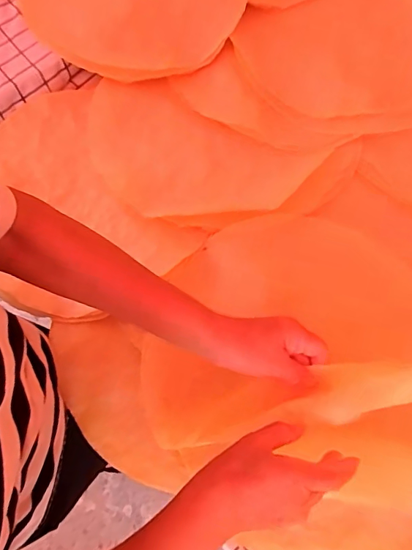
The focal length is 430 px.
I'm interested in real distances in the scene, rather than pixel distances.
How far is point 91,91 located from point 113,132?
0.09 metres

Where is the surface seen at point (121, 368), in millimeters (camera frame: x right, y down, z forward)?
(-106, 116, 530)

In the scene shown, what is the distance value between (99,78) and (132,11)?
15.2 cm

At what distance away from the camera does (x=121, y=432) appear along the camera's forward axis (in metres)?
0.51

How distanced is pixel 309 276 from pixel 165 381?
226 mm

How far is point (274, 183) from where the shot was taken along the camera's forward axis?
59.4 cm

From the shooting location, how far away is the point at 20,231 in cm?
36.1

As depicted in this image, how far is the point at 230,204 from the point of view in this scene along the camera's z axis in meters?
0.57

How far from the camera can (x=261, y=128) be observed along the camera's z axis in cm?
63.3

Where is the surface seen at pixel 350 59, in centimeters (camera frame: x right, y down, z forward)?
(21.5, -32.3, 66.8)

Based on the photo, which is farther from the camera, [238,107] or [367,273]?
[238,107]

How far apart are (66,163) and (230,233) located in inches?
10.19

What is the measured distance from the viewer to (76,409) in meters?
0.52

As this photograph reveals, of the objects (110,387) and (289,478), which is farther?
(110,387)

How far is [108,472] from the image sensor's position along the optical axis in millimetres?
1151

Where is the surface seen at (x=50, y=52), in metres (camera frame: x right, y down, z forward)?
(-0.234, -0.332, 0.637)

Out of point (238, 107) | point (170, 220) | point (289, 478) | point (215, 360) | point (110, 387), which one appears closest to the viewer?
point (289, 478)

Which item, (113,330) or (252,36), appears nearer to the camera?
(113,330)

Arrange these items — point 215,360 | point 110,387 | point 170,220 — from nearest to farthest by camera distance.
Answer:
point 215,360 → point 110,387 → point 170,220

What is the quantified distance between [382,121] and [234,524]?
564 millimetres

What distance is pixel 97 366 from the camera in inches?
20.85

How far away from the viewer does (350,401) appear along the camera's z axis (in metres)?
0.39

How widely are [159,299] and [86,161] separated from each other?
31.6 centimetres
